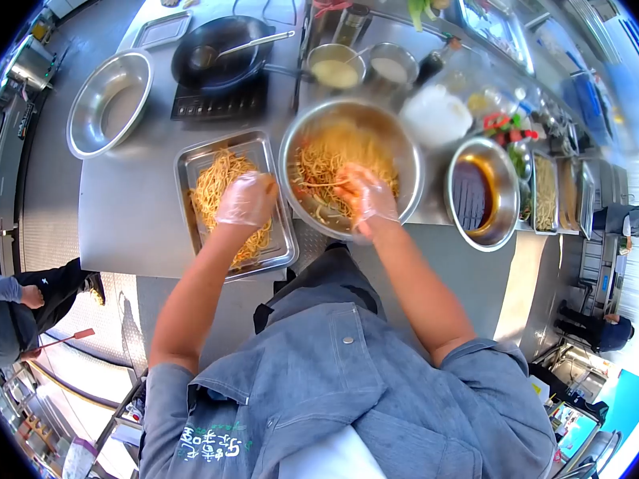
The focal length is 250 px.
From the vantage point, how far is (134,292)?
4.336 ft

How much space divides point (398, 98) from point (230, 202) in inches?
24.81

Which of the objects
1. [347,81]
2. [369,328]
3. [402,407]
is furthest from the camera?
[347,81]

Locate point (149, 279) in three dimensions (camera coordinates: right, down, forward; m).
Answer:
(-1.120, 0.264, 1.324)

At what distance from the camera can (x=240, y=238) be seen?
0.39 meters

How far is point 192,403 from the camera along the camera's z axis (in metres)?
0.21

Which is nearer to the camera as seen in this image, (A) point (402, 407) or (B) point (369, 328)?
(A) point (402, 407)

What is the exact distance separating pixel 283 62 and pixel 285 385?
0.86 m

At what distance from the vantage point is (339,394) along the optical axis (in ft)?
0.68

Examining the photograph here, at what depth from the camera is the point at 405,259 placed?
0.39 meters

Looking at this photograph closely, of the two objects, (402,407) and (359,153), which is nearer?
(402,407)

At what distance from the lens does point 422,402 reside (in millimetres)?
195

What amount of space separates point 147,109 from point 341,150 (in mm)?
668

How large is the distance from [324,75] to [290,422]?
74.6 cm

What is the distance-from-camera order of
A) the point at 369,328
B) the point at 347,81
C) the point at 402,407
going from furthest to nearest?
the point at 347,81 > the point at 369,328 > the point at 402,407

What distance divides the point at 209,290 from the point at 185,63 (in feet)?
2.13

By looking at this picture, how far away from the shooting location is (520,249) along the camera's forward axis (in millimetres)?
1771

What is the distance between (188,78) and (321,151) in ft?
1.54

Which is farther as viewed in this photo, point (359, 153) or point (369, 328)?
point (359, 153)

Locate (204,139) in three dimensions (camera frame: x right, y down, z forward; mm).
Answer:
(-343, -295, 626)

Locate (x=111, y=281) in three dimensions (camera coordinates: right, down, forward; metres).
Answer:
(-1.519, 0.299, 1.296)

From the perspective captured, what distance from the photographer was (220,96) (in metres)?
0.56

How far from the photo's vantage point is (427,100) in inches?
19.56
